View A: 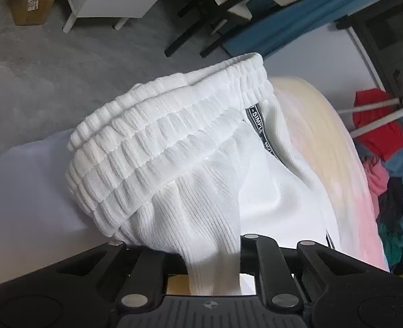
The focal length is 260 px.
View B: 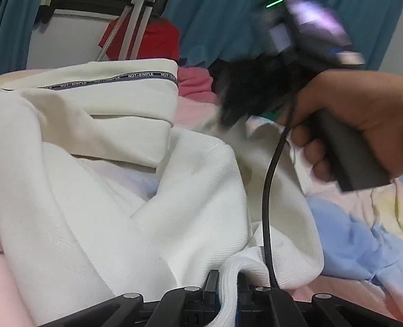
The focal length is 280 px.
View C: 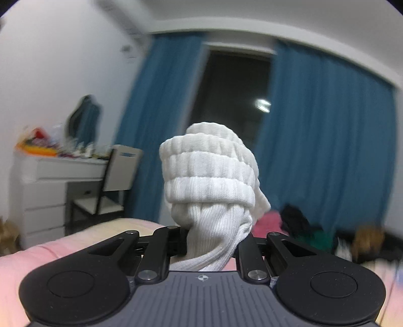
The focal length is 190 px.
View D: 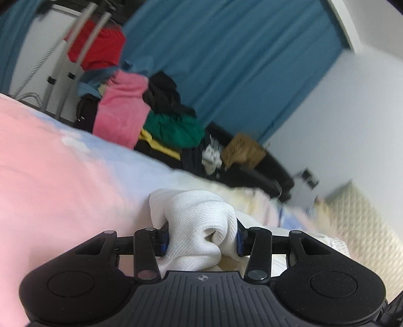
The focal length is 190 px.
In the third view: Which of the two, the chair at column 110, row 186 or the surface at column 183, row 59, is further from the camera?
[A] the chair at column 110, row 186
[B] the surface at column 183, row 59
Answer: B
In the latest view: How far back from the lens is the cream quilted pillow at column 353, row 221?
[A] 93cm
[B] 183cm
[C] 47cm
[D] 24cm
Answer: A
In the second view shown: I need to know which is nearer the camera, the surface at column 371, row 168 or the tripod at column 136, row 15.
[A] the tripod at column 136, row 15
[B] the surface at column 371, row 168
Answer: B
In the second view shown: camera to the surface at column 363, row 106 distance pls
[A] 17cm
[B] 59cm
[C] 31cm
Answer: A
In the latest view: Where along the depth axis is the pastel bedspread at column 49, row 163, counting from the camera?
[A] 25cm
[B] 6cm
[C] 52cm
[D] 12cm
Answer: A
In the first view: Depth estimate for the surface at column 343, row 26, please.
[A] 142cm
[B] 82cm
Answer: A
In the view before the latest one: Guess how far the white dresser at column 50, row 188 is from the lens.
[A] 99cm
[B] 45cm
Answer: A
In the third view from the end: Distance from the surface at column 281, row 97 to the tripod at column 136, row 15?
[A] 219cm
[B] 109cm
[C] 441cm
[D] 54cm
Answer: B
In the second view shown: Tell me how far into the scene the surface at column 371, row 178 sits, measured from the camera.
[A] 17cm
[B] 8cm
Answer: A
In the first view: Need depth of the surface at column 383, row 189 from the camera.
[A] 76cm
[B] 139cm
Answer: B
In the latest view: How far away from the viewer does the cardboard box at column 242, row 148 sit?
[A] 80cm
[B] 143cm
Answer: B
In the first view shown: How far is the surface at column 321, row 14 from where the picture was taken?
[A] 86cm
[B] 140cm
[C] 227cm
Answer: B
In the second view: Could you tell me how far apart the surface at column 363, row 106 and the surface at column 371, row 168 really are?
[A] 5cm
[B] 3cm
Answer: A
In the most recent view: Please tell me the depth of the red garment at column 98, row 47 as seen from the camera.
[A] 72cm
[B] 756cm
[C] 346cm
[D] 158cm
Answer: A
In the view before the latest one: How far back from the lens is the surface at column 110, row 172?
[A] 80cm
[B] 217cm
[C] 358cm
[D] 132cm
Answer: D
